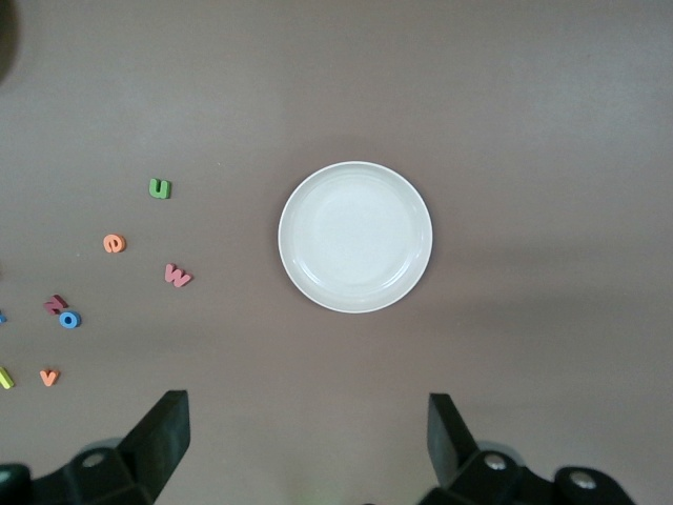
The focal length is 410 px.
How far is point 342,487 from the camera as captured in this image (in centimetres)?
63.3

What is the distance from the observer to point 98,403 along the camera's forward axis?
614mm

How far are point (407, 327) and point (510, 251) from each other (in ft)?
0.571

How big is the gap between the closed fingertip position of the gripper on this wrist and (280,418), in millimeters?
490

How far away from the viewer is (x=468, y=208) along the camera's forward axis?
21.14 inches

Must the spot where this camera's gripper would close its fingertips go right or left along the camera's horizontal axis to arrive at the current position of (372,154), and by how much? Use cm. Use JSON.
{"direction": "right", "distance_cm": 5.4}

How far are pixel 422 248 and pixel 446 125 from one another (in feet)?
0.524

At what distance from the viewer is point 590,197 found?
530mm

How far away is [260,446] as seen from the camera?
622 millimetres

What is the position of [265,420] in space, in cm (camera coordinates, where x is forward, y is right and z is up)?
(61.2, -11.1, -25.1)

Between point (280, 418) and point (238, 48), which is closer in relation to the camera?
point (238, 48)

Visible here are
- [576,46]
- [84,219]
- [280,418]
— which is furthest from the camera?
[280,418]

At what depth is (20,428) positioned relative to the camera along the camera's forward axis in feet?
2.054

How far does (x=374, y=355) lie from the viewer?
1.917 ft

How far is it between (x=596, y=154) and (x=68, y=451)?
88.1 centimetres

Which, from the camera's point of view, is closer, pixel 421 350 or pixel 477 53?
pixel 477 53

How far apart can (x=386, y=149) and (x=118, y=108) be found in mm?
350

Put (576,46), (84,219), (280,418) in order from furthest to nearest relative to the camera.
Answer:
(280,418)
(84,219)
(576,46)

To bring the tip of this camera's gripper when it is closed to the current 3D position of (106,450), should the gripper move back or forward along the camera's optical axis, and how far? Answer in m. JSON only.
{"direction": "back", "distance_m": 0.049}

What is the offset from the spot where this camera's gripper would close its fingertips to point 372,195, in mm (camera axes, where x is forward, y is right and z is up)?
(367, 55, 136)

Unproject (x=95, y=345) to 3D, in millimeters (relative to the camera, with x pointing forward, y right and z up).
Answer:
(593, -359, -135)

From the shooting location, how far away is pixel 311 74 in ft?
1.664

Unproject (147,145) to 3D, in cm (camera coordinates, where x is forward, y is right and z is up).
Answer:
(53.0, -25.1, 14.2)

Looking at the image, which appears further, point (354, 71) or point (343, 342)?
point (343, 342)

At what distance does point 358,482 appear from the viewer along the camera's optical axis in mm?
631

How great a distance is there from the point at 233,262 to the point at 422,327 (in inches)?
10.94

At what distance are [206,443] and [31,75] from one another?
565 millimetres
